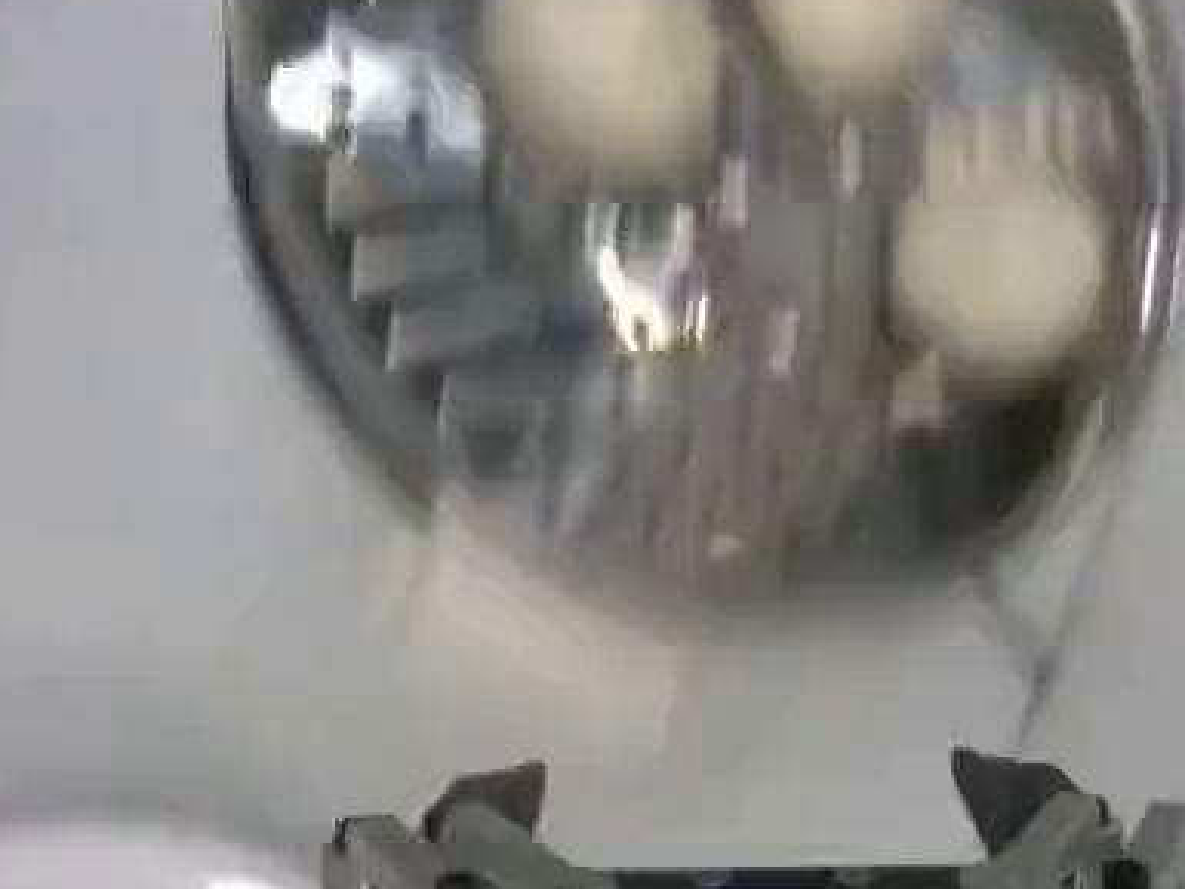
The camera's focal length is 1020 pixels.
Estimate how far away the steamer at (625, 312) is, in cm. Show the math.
Physical span ≈ 27.9 cm
Endpoints: (281, 312), (1174, 312)
Span in pixels = 1174 − 281 = 893 px
Distance from the camera = focal length × physical span / span in pixels = 1020 × 27.9 / 893 = 31.9 cm
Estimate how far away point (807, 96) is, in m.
0.36
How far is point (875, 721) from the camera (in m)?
0.55
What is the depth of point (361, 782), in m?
0.44
